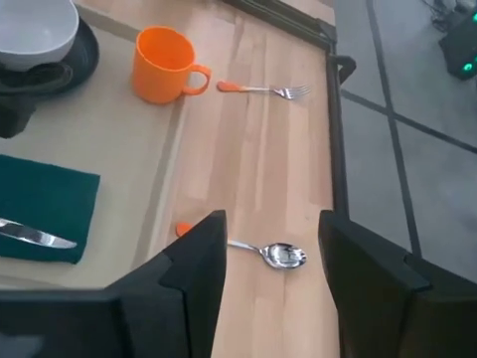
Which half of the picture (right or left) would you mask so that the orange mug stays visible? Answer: right
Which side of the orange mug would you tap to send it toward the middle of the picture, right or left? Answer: left
